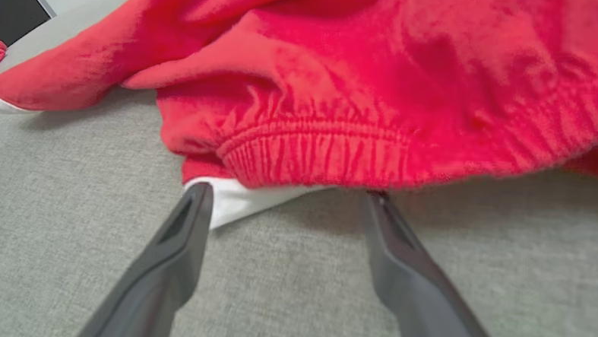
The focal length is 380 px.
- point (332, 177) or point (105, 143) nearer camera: Point (332, 177)
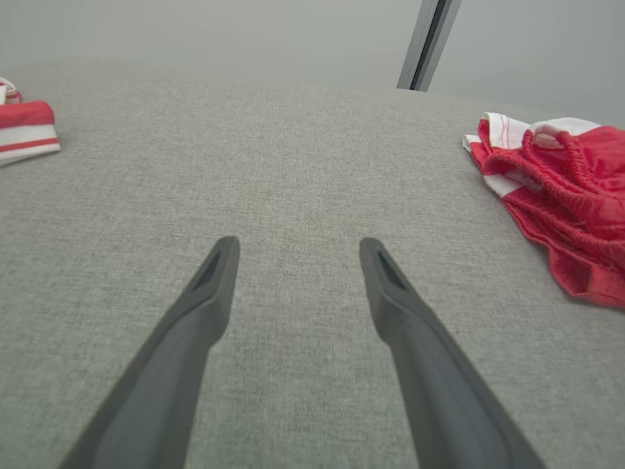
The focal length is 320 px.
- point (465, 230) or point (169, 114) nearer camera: Point (465, 230)
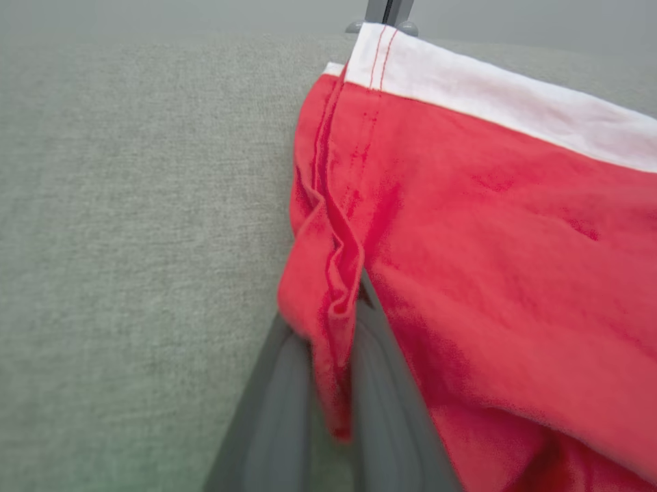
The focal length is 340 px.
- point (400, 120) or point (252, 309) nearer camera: Point (252, 309)
